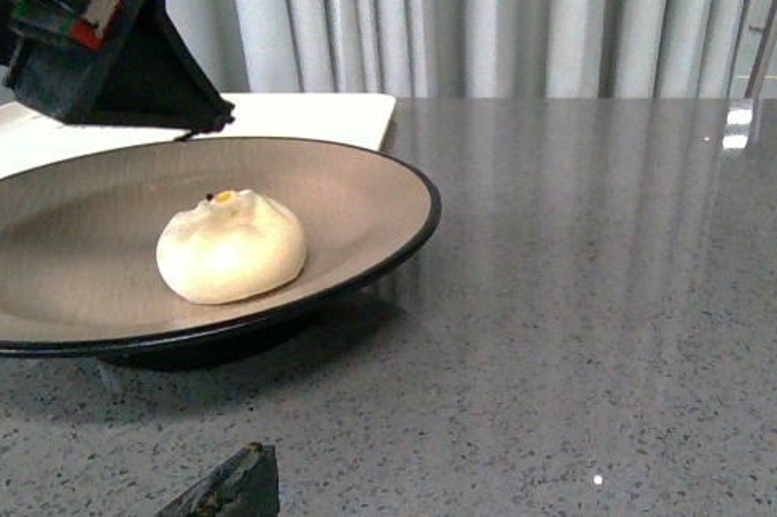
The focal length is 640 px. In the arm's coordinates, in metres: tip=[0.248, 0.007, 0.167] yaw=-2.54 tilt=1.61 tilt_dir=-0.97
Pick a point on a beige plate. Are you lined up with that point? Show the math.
Beige plate: at (61, 280)
Going straight down, the gripper lands: below the image
Gap right in the image ≈ -0.192 m
Gap up in the image ≈ 0.179 m
Image right, in the arm's axes = (cos(yaw), sin(yaw)) = (cos(-2.54), sin(-2.54)) = (-0.824, -0.566)
Image up, in the arm's axes = (-sin(yaw), cos(yaw)) = (0.566, -0.824)
Move = gap right × image right + gap up × image up = -0.192 × (-0.824, -0.566) + 0.179 × (0.566, -0.824) = (0.260, -0.039) m
New position = tip + move = (0.248, 0.007) + (0.260, -0.039) = (0.508, -0.032) m
Length of the move = √(0.260² + (-0.039)²) = 0.263 m
Lined up (within 0.02 m)? 0.263 ≥ 0.02, so no
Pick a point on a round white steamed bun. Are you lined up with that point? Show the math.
Round white steamed bun: at (234, 248)
Going straight down, the gripper lands: below the image
Gap right in the image ≈ -0.102 m
Gap up in the image ≈ 0.156 m
Image right, in the arm's axes = (cos(yaw), sin(yaw)) = (cos(-2.54), sin(-2.54)) = (-0.824, -0.566)
Image up, in the arm's axes = (-sin(yaw), cos(yaw)) = (0.566, -0.824)
Move = gap right × image right + gap up × image up = -0.102 × (-0.824, -0.566) + 0.156 × (0.566, -0.824) = (0.172, -0.071) m
New position = tip + move = (0.248, 0.007) + (0.172, -0.071) = (0.420, -0.064) m
Length of the move = √(0.172² + (-0.071)²) = 0.186 m
Lined up (within 0.02 m)? 0.186 ≥ 0.02, so no
